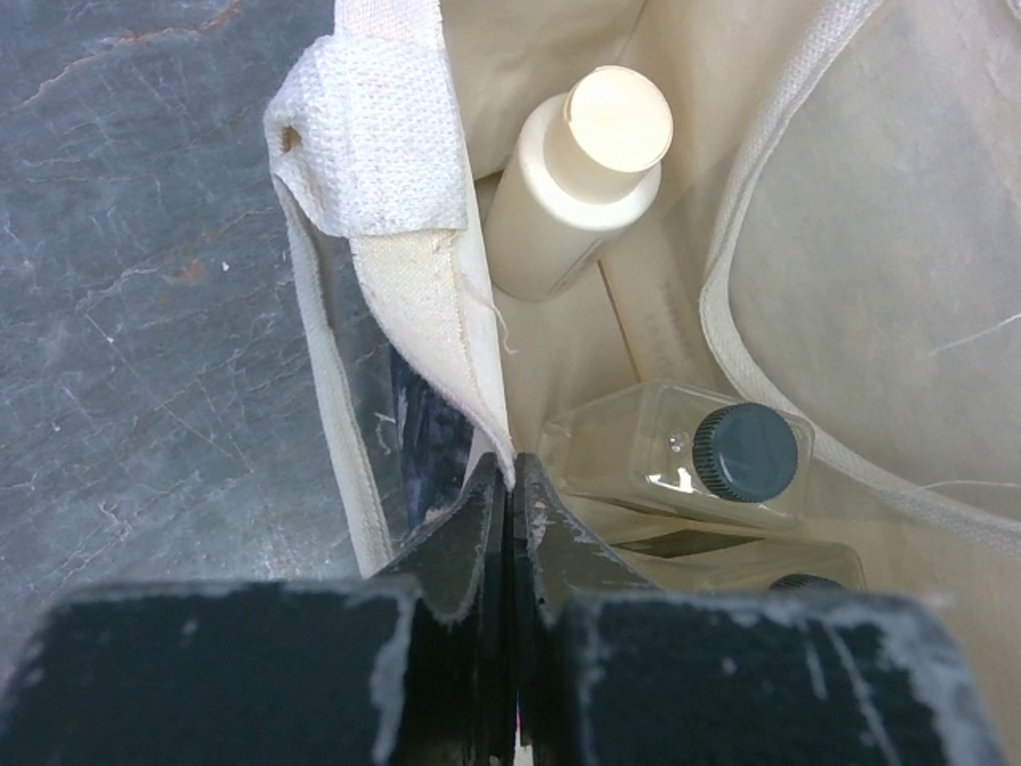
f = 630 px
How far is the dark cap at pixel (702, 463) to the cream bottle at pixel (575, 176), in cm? 13.3
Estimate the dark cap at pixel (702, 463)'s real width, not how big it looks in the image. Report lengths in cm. 3.7
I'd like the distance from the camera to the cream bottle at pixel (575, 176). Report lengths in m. 0.268
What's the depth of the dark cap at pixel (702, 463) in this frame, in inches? 8.8
